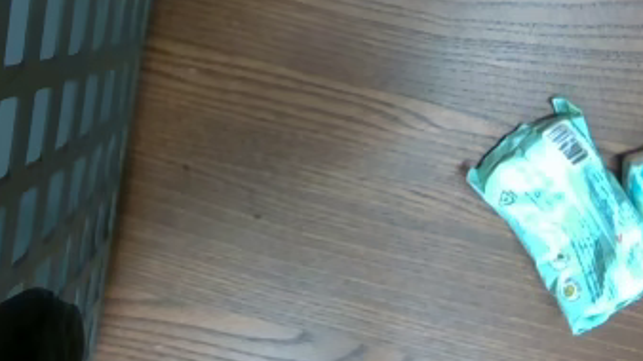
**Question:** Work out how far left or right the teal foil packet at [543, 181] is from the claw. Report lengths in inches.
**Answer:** Right: 4.0 inches.

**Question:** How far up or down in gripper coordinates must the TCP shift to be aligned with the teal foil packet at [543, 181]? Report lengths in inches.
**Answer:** Down: 4.8 inches.

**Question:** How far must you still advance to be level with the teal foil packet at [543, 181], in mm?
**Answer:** 233 millimetres.

